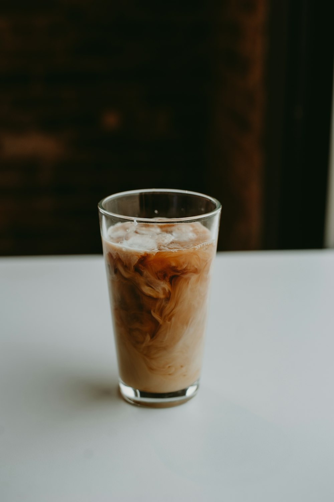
- the glass rim at <158, 219> distance to camera: 50.2 cm
- the glass base at <157, 397> distance from lens: 55.9 cm
- the glass base at <157, 397> to the clear glass tumbler at <158, 288> straight line: 9.0 cm
- camera depth of the clear glass tumbler at <158, 288>: 52.2 cm
- distance camera to the point at <195, 400>: 56.8 cm
- the point at <46, 397> camera range: 56.7 cm
